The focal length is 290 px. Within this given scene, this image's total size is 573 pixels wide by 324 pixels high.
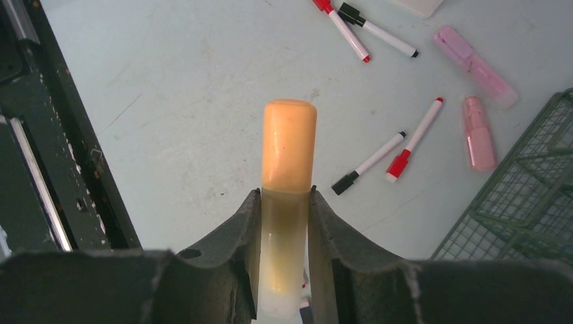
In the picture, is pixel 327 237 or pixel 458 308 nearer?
pixel 458 308

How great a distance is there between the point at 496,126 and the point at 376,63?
15.8cm

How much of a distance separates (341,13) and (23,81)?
39.8 centimetres

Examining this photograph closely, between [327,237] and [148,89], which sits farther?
[148,89]

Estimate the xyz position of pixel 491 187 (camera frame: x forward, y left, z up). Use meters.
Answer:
(0.333, -0.234, -0.030)

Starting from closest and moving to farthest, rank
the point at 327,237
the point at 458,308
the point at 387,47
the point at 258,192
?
1. the point at 458,308
2. the point at 327,237
3. the point at 258,192
4. the point at 387,47

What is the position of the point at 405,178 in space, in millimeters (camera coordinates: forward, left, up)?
(339, -136, -19)

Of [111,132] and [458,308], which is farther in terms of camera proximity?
[111,132]

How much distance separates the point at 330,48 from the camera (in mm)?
343

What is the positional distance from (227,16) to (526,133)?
1.233 ft

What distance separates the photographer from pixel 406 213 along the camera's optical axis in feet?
1.110

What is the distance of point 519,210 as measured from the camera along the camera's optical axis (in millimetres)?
331

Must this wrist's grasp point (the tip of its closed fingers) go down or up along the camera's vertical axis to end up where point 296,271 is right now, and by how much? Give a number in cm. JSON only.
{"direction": "down", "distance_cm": 3.9}

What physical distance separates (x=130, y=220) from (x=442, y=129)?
0.389 meters

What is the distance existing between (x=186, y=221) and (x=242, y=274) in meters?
0.306

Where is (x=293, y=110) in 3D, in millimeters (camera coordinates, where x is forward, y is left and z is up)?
(122, -2, 22)

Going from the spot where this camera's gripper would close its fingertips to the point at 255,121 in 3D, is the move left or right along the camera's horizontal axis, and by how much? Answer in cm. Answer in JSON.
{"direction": "left", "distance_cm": 3.8}

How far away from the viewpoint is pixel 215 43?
0.350 meters

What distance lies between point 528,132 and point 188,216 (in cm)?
40.9

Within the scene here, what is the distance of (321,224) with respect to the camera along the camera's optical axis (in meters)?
0.097

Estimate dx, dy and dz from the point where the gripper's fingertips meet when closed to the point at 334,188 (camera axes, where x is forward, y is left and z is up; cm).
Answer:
(18.5, -5.4, -1.4)

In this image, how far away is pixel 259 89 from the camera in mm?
347

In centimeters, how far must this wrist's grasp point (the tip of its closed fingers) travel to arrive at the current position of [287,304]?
6.0

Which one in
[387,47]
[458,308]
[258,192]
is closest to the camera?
[458,308]

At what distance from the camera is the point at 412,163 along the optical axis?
33.8cm

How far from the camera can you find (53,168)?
0.357 meters

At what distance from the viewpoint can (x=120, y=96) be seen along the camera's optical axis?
0.356 m
